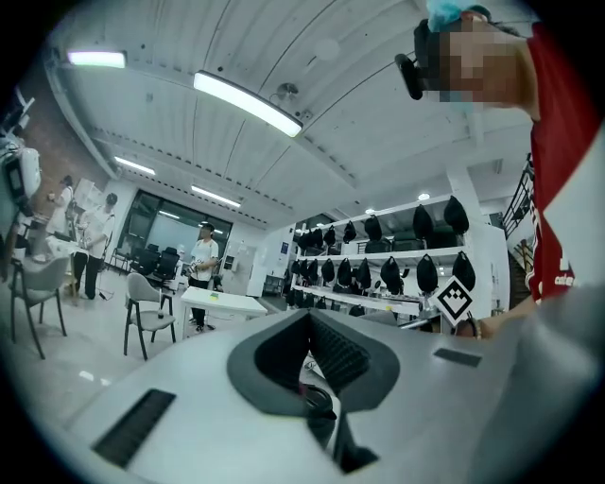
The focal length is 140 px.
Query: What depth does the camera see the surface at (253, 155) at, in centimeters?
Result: About 212.8 cm from the camera.
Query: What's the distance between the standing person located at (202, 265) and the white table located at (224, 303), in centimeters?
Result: Somewhere around 104.4 cm.
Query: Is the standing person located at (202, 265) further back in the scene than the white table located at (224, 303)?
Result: Yes
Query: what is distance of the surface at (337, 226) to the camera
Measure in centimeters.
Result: 171.4 cm, roughly.
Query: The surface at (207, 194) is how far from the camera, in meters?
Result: Roughly 2.842 m from the viewpoint.
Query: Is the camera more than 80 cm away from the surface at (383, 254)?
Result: Yes
